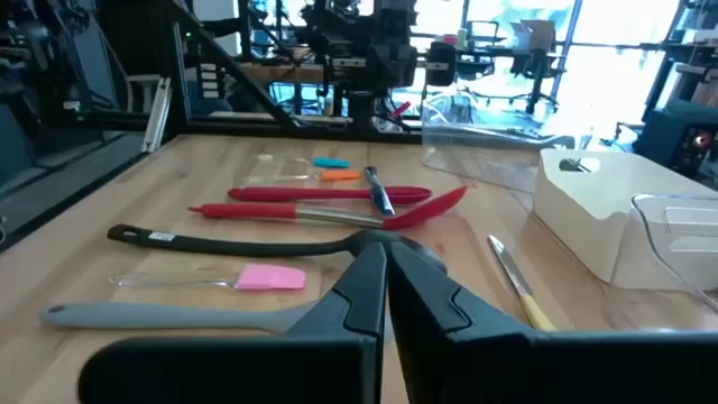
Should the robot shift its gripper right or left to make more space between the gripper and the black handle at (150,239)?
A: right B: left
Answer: A
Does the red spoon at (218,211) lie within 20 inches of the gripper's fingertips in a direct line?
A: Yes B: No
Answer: A
